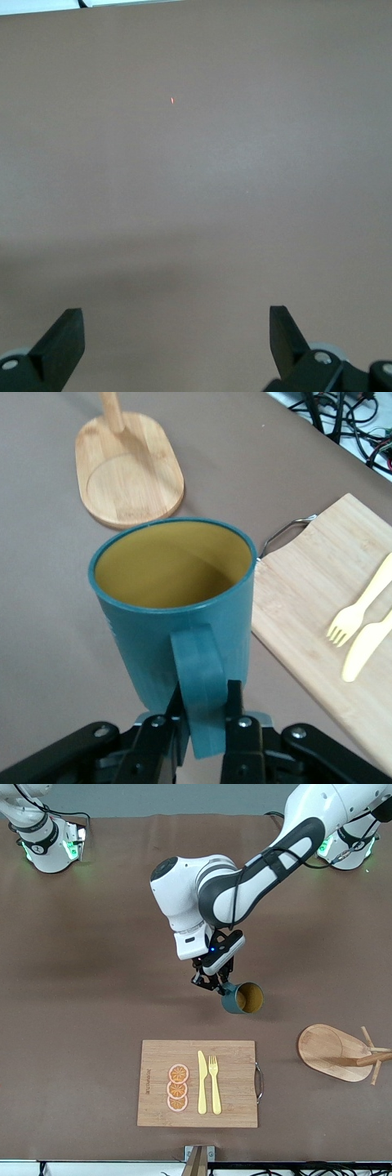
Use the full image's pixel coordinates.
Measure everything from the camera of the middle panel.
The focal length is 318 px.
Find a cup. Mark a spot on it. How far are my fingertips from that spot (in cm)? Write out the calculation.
Where the fingertips would meet: at (208, 711), depth ≈ 16.4 cm
Cup: at (172, 612), depth ≈ 13.2 cm
Forward = object depth - fingertip depth = 13.2 - 16.4 = -3.2 cm
Right of the fingertips ≈ -1.3 cm
Down from the fingertips ≈ -5.4 cm
Distance = √(forward² + right² + down²) = √((-3.2)² + (-1.3)² + (-5.4)²) = 6.4 cm
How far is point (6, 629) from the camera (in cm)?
33.9
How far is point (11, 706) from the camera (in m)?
0.307
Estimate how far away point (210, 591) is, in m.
0.212
